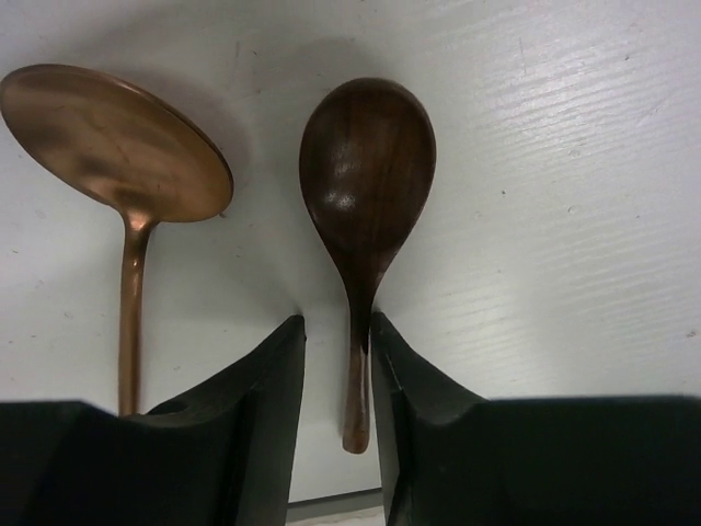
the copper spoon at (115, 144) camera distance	9.2 centimeters
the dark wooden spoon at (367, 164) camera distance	9.9 centimeters
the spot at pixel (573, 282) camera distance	14.0 centimeters
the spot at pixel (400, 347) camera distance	10.7 centimeters
